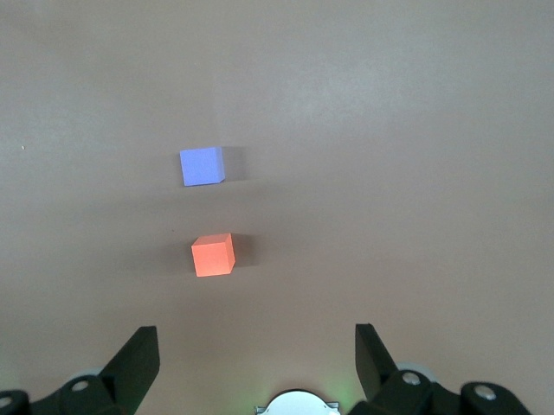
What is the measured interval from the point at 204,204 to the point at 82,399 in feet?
1.802

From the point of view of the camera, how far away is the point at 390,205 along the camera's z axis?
62.6cm

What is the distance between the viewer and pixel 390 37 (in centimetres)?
56.1

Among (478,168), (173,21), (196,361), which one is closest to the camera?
(173,21)

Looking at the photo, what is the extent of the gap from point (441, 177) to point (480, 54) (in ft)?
0.706

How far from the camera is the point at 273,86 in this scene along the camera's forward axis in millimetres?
585

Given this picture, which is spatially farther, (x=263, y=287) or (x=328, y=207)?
(x=263, y=287)

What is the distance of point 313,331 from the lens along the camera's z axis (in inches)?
27.15

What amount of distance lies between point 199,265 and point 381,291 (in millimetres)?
358

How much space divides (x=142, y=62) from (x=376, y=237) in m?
0.531

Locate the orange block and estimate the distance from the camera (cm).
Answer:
[214, 254], 59.4 cm

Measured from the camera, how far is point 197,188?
629 mm

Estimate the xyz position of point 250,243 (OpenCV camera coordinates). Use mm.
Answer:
(-55, 67, 651)

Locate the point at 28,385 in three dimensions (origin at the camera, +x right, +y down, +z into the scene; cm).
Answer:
(-55.4, 39.0, 73.5)

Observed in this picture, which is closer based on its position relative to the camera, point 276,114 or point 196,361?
point 276,114

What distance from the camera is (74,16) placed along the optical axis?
1.862ft

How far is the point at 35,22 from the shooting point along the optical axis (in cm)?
57.1

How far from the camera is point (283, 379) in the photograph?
71.7 centimetres

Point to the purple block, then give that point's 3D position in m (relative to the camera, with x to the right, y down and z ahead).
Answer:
(201, 167), at (-0.130, -0.069, 0.558)
